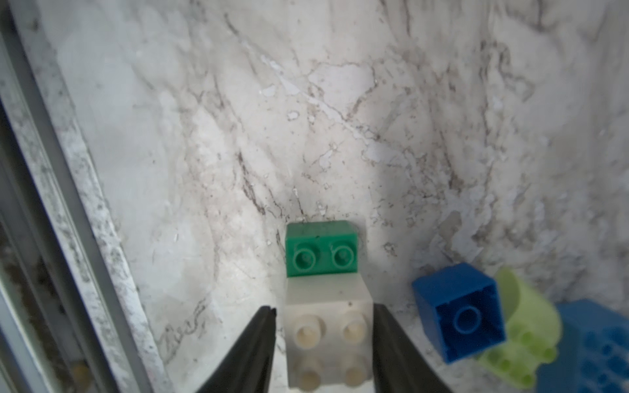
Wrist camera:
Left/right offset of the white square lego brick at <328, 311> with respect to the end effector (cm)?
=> About 0.4cm right.
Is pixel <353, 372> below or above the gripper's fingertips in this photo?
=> In the photo, pixel <353, 372> is below the gripper's fingertips.
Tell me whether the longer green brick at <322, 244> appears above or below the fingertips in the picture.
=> In the picture, the longer green brick at <322, 244> is above the fingertips.
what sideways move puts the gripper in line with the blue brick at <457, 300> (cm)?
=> 6.7cm right to line up with the blue brick at <457, 300>.
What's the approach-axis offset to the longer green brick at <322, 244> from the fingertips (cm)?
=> 1.3cm forward.
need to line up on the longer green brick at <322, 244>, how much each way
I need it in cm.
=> Slide 0.2cm right and 2.8cm up.
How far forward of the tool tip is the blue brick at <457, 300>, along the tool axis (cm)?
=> Estimated 1.1cm.
